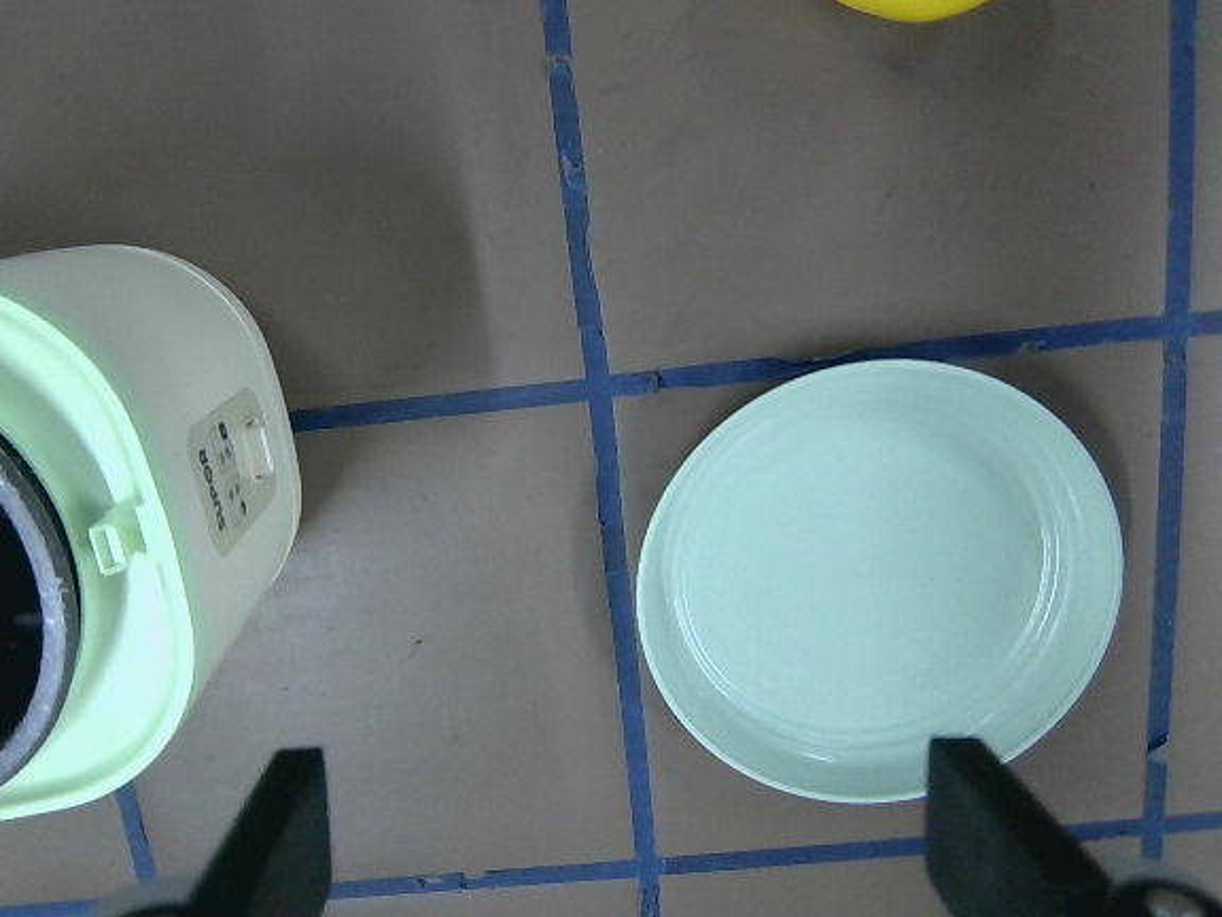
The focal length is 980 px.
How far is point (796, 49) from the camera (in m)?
0.381
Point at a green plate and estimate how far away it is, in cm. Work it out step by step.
Location: (879, 572)
Endpoints: (652, 672), (1105, 486)
Size in the image = √((1105 − 652)² + (672 − 486)²) = 490 px
True size ≈ 20.2 cm
Distance = focal length × true size / size in the image = 980 × 20.2 / 490 = 40.4 cm
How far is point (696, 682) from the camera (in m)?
0.431
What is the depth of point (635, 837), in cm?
47.0
